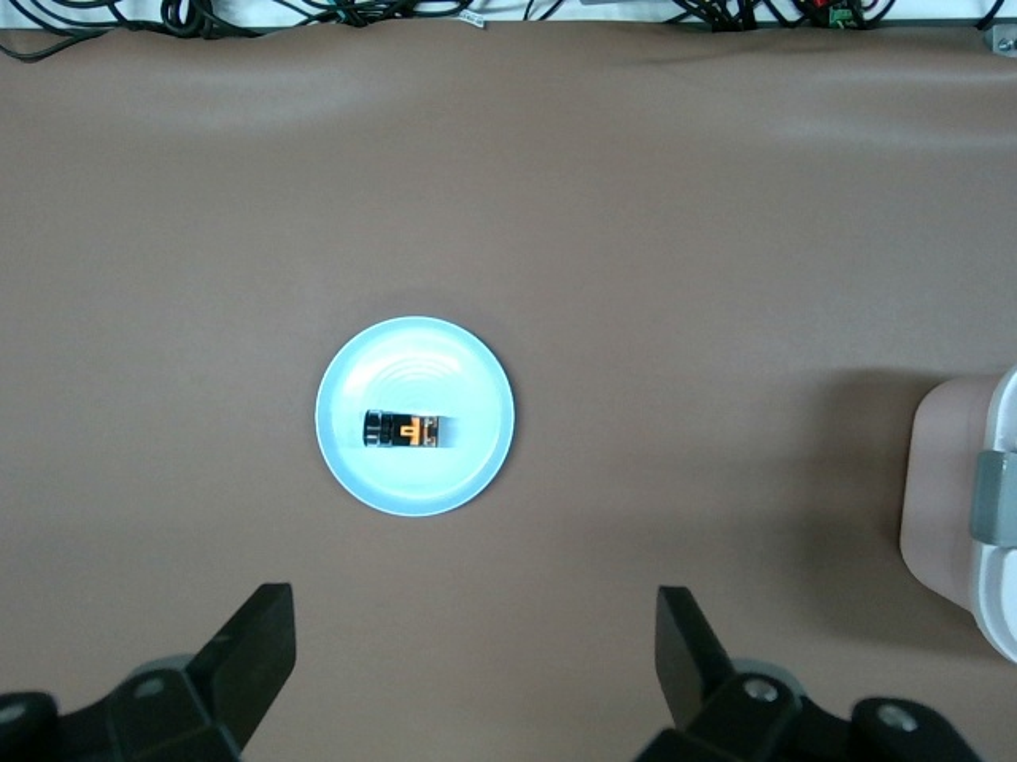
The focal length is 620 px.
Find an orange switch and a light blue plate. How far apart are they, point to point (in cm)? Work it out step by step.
Orange switch: at (404, 429), depth ~ 55.3 cm
Light blue plate: at (417, 362), depth ~ 58.6 cm
Gap in the image plane ~ 6.1 cm
Depth gap = 58.6 - 55.3 = 3.3 cm
Straight-line distance = sqrt(gap in the image plane**2 + depth gap**2) = sqrt(6.1**2 + 3.3**2) = 6.9 cm
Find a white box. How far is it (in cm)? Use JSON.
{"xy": [951, 508], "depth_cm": 47.5}
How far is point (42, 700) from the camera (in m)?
0.100
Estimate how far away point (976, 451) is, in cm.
44.7
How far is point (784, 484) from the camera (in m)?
0.577
